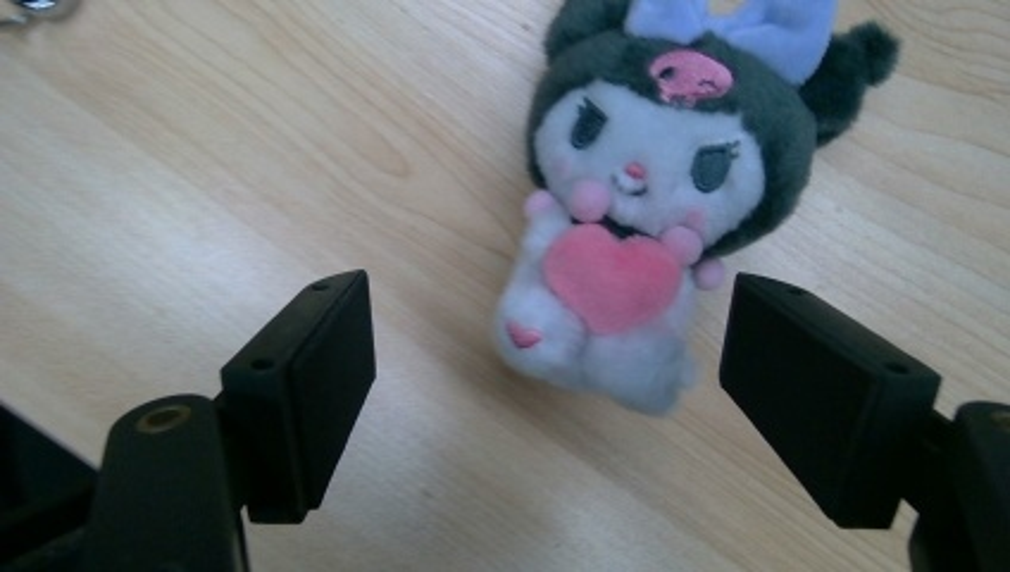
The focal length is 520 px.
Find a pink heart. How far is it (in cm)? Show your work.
Position in the image: (611, 277)
Edge pixels: (570, 231), (654, 315)
Size in pixels = sqrt((654 - 570)**2 + (315 - 231)**2) = 119 px
True size ~ 2.8 cm
Depth = focal length * true size / size in pixels = 520 * 2.8 / 119 = 12.2 cm
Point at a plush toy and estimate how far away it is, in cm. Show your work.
Position in the image: (691, 101)
Edge pixels: (537, 95), (758, 236)
Size in pixels = sqrt((758 - 537)**2 + (236 - 95)**2) = 262 px
True size ~ 6.7 cm
Depth = focal length * true size / size in pixels = 520 * 6.7 / 262 = 13.3 cm
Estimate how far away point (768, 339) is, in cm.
8.8
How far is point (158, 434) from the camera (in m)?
0.06
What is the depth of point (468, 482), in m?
0.17
